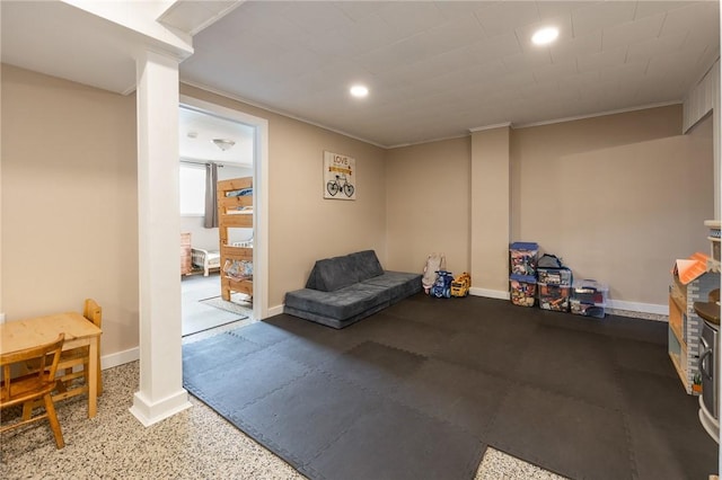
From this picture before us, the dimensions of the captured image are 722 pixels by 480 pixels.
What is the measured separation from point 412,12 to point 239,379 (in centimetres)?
310

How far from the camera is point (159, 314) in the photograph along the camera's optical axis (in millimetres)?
2107

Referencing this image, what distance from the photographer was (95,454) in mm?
1771

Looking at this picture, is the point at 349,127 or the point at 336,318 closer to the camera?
the point at 336,318

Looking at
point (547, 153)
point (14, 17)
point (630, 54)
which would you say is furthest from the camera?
point (547, 153)

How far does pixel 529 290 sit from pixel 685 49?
3.10m

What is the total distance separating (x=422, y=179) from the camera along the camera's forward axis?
6.10 meters

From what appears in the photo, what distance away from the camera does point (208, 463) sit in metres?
1.71

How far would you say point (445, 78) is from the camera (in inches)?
127

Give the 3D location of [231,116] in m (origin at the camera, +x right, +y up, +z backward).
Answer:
(-1.52, 1.45, -3.71)

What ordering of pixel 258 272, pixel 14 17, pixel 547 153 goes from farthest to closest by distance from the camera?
pixel 547 153
pixel 258 272
pixel 14 17

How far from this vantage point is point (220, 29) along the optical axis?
238cm

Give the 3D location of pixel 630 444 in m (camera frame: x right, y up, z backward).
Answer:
(1.57, -1.19, -1.83)

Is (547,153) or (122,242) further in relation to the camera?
(547,153)

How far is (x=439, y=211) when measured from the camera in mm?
5918

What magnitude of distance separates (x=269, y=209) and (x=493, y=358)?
3.14 m

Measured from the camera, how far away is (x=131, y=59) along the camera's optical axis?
7.38 feet

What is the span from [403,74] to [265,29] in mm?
1382

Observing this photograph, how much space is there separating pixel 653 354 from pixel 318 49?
416 centimetres

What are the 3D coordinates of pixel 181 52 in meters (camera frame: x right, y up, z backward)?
(-1.20, 1.26, -2.11)

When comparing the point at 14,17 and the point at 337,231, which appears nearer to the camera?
the point at 14,17

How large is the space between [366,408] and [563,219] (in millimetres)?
4209

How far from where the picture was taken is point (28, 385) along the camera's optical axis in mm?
1853
